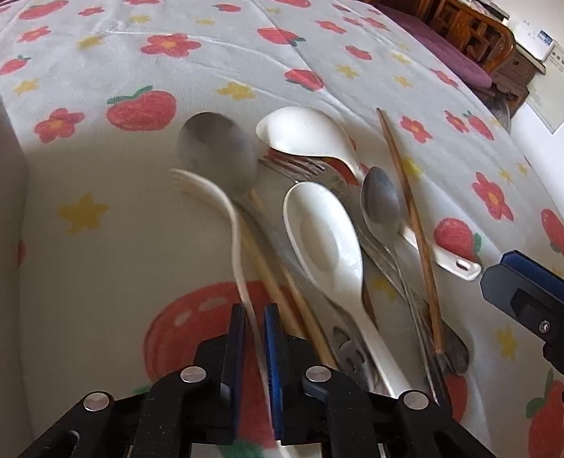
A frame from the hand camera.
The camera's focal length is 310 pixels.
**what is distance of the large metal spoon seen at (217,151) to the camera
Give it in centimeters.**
Around 16.0 centimeters.

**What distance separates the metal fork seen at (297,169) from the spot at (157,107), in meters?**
Around 0.107 meters.

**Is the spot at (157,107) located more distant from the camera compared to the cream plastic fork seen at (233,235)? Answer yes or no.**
Yes.

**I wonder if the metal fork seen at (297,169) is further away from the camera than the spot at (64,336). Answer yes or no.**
Yes.

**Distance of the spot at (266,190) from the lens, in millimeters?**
Around 175 millimeters.

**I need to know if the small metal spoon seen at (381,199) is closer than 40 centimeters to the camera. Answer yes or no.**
Yes.

